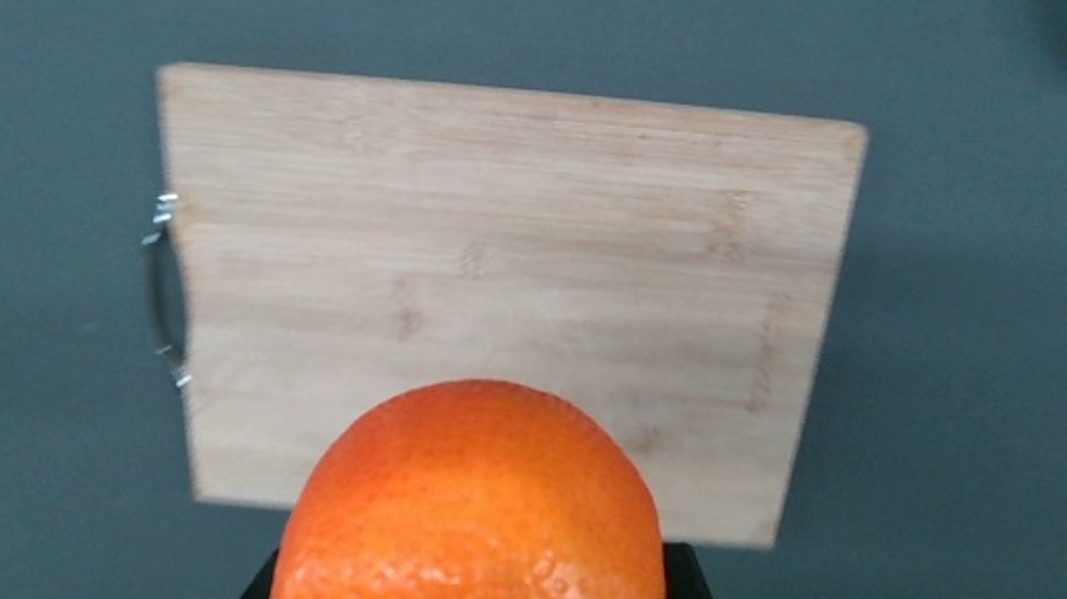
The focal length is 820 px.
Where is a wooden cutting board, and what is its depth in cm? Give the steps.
Position in the image: (384, 237)
Opposite edges: (182, 279), (821, 335)
Size in the image = sqrt((821 - 182)^2 + (335 - 279)^2) = 641 px
True size: about 32.8 cm
Depth = focal length * true size / size in the image = 820 * 32.8 / 641 = 42.0 cm
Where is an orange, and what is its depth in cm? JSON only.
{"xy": [468, 597], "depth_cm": 11.4}
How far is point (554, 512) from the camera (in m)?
0.12
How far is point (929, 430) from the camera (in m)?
0.45
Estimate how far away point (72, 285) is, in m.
0.42
